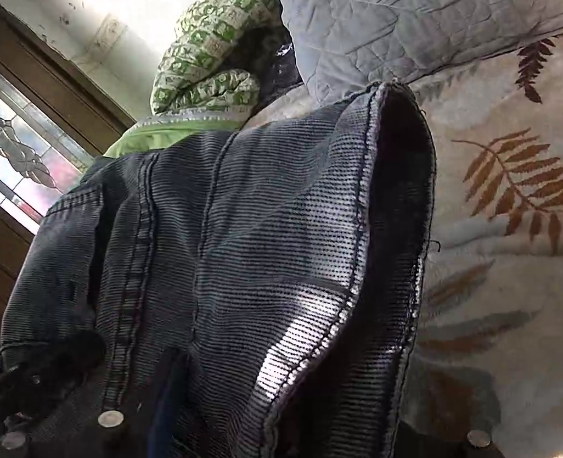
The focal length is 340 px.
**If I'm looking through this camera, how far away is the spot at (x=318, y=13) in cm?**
approx. 43.8 centimeters

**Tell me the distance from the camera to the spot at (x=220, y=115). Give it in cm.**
approx. 62.0 centimeters

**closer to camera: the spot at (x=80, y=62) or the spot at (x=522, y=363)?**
the spot at (x=522, y=363)

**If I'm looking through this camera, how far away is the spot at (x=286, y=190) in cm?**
approx. 9.6 centimeters

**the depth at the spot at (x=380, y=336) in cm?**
approx. 7.4 centimeters

